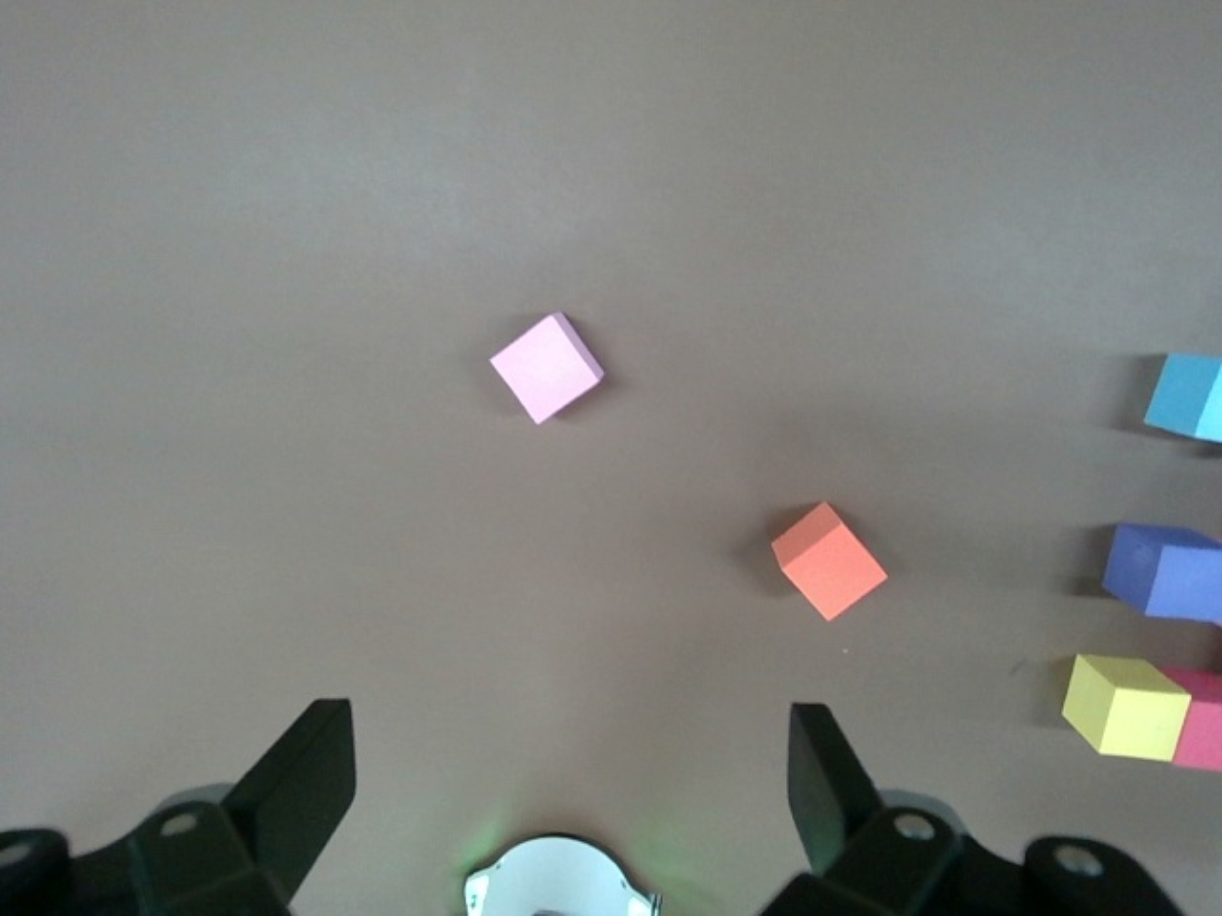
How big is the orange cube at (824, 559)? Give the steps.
Real size ≈ 7.8 cm
Opposite edges: (796, 525), (858, 600)
Size in the image = √((858 − 796)² + (600 − 525)²) = 97 px
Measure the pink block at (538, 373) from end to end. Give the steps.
Real size ≈ 6.4 cm
Opposite edges: (514, 391), (582, 342)
Size in the image = √((582 − 514)² + (391 − 342)²) = 84 px
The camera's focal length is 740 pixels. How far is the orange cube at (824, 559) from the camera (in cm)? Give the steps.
Distance = focal length × real size / size in the image = 740 × 7.8 / 97 = 59.5 cm
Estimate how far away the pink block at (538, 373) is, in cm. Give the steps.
Distance = focal length × real size / size in the image = 740 × 6.4 / 84 = 56.4 cm
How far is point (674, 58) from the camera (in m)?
0.56
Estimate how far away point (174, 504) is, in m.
0.67
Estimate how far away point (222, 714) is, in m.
0.72
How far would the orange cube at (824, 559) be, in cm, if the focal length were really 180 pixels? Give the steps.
Distance = focal length × real size / size in the image = 180 × 7.8 / 97 = 14.5 cm
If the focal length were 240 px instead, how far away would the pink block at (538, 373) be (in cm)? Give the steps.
Distance = focal length × real size / size in the image = 240 × 6.4 / 84 = 18.3 cm
